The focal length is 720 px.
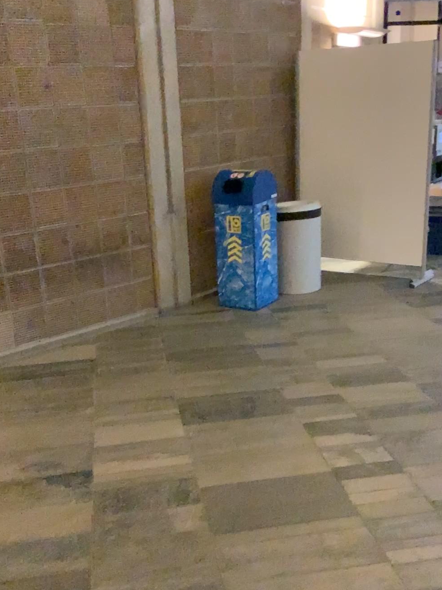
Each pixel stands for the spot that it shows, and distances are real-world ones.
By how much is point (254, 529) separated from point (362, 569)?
1.52 ft

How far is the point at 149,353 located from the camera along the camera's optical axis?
468 cm

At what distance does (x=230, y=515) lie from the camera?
2831 mm

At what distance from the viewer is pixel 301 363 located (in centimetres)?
442

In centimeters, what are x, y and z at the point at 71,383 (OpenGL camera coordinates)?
(-89, -53, -427)

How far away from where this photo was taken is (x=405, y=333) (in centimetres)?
486

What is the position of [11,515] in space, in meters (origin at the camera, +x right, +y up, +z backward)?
(-0.86, -0.91, -2.90)

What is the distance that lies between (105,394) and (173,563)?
1.67m

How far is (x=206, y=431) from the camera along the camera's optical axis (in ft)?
11.7

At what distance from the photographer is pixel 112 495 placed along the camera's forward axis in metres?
3.02

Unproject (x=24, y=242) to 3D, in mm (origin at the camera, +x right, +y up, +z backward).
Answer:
(-1288, 344, -4745)

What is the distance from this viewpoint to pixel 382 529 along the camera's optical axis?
2686 millimetres

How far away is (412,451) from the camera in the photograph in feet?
10.7

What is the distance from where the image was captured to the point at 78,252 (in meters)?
5.03

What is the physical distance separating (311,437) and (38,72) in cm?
289
